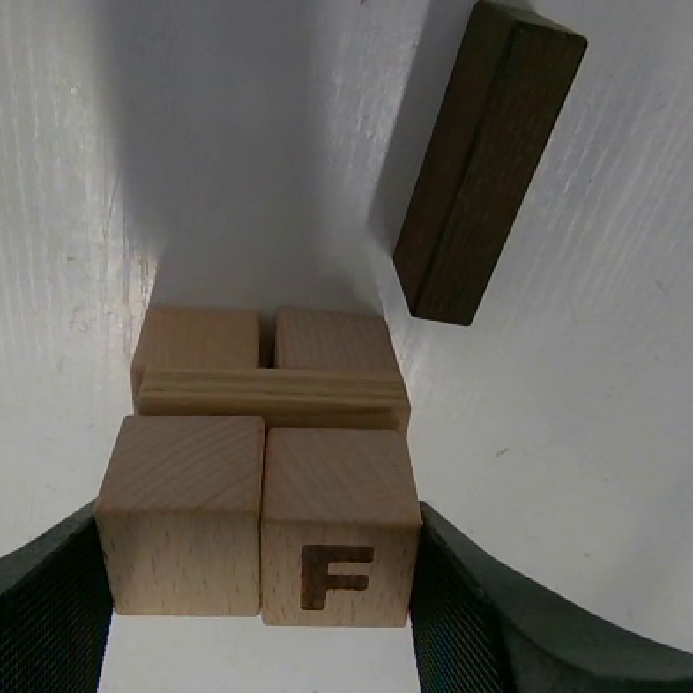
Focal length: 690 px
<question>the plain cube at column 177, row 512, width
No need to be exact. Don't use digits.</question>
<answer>One inch.</answer>
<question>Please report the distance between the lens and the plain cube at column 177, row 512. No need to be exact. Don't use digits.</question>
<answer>Five inches.</answer>
